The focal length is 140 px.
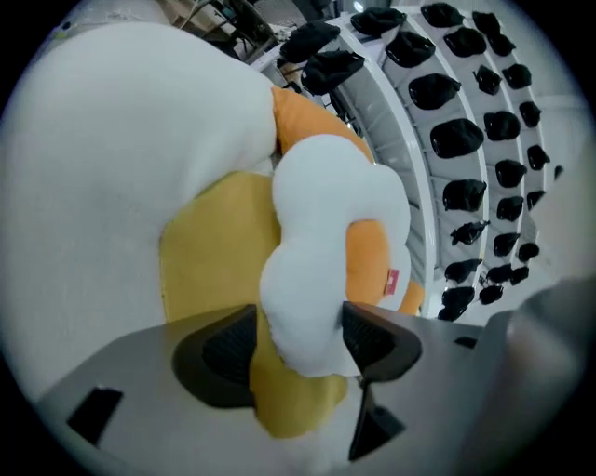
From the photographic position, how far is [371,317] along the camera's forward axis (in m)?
0.062

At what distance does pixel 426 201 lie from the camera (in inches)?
19.09

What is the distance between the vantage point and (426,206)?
494 millimetres

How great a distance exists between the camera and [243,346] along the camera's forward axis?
0.068 metres

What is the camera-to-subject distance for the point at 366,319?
0.206 feet

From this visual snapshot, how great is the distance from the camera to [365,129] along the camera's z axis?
2.772ft

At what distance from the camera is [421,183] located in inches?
18.13

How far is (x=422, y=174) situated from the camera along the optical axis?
444 millimetres

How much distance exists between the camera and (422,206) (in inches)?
19.66
